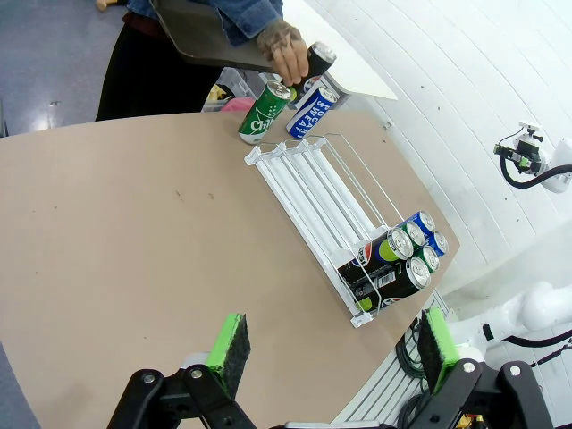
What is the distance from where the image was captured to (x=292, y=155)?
687mm

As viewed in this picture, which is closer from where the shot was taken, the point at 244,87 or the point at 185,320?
the point at 185,320

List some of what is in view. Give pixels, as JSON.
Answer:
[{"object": "Pepsi can", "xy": [317, 61]}]

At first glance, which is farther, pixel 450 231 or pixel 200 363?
pixel 450 231

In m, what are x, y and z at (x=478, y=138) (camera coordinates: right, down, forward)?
(1.155, -0.475, 1.661)

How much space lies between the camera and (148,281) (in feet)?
1.262

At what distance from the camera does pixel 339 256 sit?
604 millimetres

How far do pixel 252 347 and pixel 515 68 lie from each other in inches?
76.76

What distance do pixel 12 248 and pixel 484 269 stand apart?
2249 millimetres

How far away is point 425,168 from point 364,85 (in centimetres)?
90.3

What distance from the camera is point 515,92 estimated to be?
4.650 feet

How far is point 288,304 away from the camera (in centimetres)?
49.3

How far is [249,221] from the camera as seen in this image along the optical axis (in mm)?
532

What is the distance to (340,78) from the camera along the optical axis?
46.56 inches

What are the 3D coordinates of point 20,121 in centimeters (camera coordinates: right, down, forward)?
(-132.3, -48.0, 116.8)

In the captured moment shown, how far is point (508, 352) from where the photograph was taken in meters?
1.667

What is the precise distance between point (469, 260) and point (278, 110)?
6.091 ft

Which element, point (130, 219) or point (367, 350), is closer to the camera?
point (130, 219)
